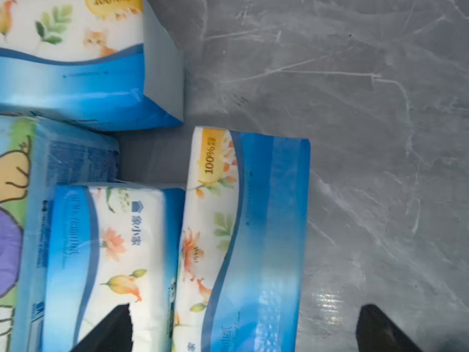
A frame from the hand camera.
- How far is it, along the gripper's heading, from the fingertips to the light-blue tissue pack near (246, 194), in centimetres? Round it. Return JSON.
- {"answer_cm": 6}
